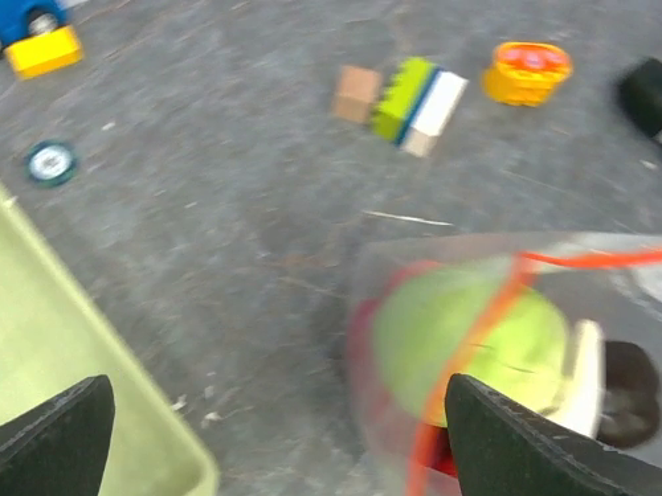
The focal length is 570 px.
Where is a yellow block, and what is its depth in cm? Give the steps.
Position in the image: (49, 52)
Opposite edges: (10, 64), (79, 41)
Apparent size = √((79 − 10)² + (64 − 41)²) = 73 px
Real size ≈ 5.8 cm
Distance = focal length × real size / apparent size = 570 × 5.8 / 73 = 45.3 cm
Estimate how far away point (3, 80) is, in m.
0.46
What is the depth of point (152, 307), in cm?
41.8
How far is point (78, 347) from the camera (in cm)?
40.1
